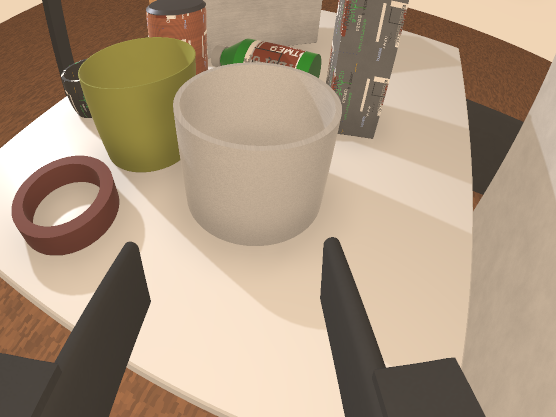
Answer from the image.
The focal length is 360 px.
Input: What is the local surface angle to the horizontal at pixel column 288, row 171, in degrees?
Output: 90°
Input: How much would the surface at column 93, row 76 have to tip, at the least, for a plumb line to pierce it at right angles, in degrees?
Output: 87°
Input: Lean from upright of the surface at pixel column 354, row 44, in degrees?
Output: 0°
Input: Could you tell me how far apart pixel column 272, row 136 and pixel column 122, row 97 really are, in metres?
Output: 0.147 m
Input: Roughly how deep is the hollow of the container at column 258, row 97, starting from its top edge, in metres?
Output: 0.094 m
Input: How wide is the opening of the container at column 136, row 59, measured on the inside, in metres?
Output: 0.108 m
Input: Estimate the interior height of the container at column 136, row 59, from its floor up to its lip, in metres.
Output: 0.095 m
